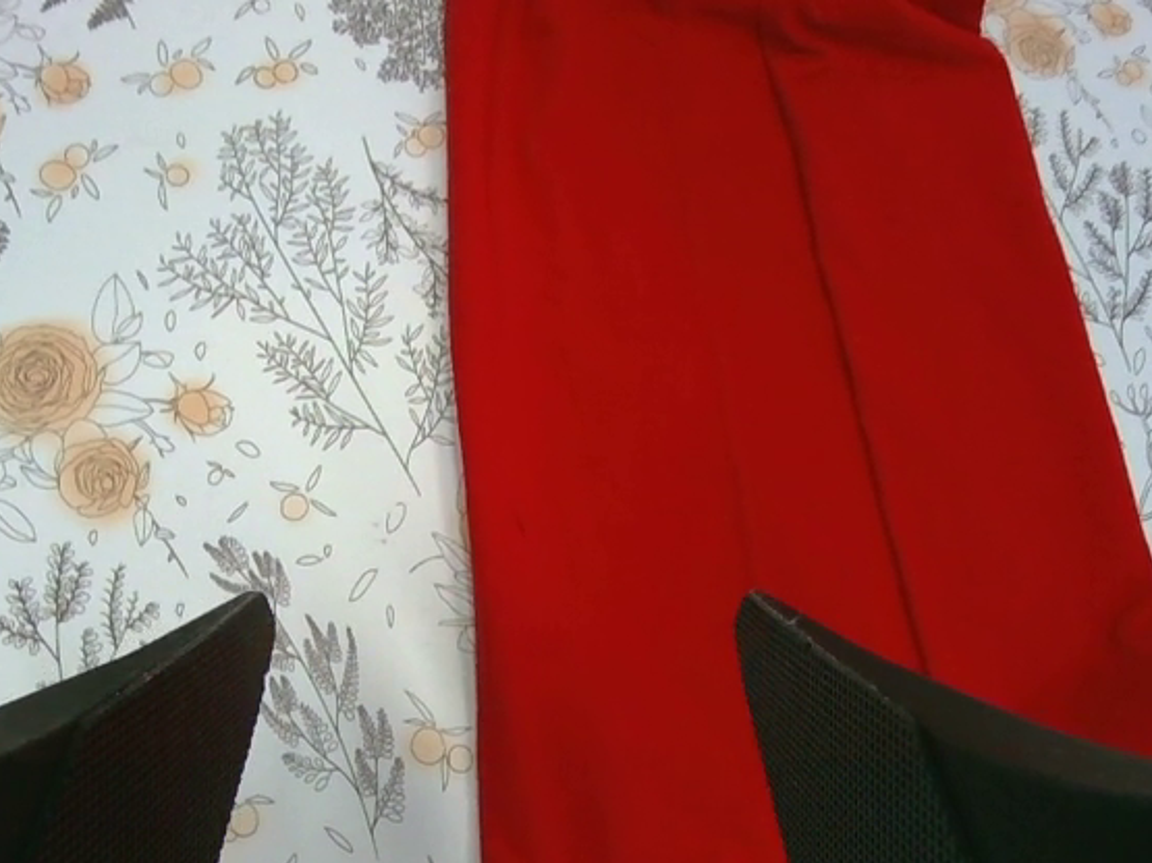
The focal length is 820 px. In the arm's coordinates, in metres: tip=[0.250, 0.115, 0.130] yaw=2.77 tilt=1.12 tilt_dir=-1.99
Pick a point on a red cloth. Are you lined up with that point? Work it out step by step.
Red cloth: pixel (773, 351)
Going straight down, the gripper lands at: (472, 655)
Error right in the image ~ 0.106 m
Error up in the image ~ 0.107 m
Image right, in the arm's axes = (cos(yaw), sin(yaw)) = (cos(2.77), sin(2.77)) = (-0.932, 0.363)
Image up, in the arm's axes = (-sin(yaw), cos(yaw)) = (-0.363, -0.932)
Move = error right * image right + error up * image up = 0.106 * (-0.932, 0.363) + 0.107 * (-0.363, -0.932) = (-0.138, -0.061) m
Goal = tip + move = (0.250, 0.115) + (-0.138, -0.061) = (0.112, 0.054) m
Distance to move = sqrt((-0.138)**2 + (-0.061)**2) = 0.151 m
Lined up (within 0.02 m)? 0.151 >= 0.02, so no
